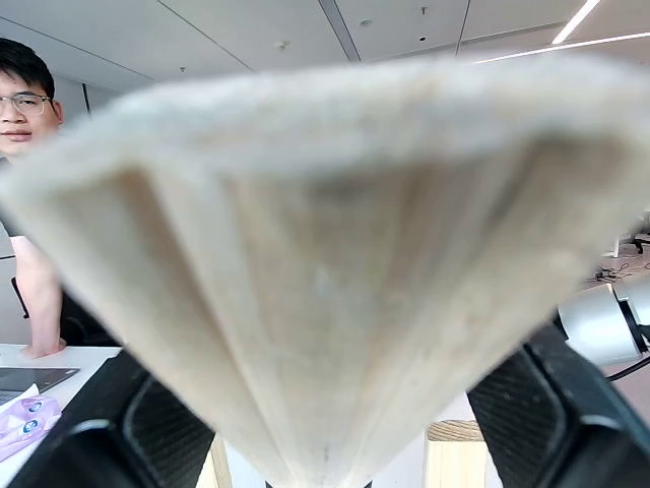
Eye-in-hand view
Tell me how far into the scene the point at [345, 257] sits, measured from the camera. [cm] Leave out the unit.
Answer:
4.1
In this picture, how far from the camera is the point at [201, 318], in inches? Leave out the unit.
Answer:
1.8
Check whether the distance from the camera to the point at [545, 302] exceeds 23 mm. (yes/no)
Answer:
Yes.
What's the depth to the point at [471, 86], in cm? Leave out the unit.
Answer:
5.2
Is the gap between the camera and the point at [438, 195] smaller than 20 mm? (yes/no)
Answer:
No.
